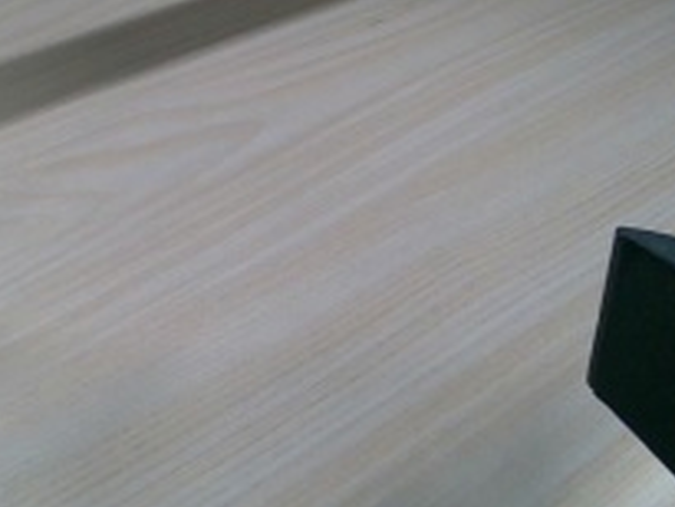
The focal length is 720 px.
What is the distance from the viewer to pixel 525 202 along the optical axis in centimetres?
27.0

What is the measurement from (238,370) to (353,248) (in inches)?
2.52

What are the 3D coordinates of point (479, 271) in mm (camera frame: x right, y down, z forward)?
(44, 6, 242)

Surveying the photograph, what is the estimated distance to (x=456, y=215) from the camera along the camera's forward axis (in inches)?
10.36

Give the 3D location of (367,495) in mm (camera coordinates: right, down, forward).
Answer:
(6, 59, 182)

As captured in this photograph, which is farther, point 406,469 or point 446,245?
point 446,245

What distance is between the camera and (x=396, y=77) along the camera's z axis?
332 mm

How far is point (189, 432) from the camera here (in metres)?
0.190

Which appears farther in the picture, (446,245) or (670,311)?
(446,245)

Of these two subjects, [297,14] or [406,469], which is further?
[297,14]

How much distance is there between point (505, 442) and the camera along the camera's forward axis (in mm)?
196

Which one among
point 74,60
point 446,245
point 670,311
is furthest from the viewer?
point 74,60

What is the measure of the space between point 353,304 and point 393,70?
15.0 centimetres

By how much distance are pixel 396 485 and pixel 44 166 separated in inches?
7.24

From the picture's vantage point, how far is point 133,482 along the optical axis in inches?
7.00

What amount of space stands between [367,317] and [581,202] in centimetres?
9.8

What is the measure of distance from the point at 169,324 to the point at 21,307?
0.050 m

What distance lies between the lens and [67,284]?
22.6 centimetres

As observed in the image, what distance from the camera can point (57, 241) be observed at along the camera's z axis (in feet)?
0.790

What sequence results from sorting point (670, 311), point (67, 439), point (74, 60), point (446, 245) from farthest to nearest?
point (74, 60), point (446, 245), point (67, 439), point (670, 311)

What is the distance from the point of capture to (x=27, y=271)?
0.753ft

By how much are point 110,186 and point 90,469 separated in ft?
0.399

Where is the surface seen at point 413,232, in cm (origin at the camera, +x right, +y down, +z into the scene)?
(2.5, -0.8, 25.5)
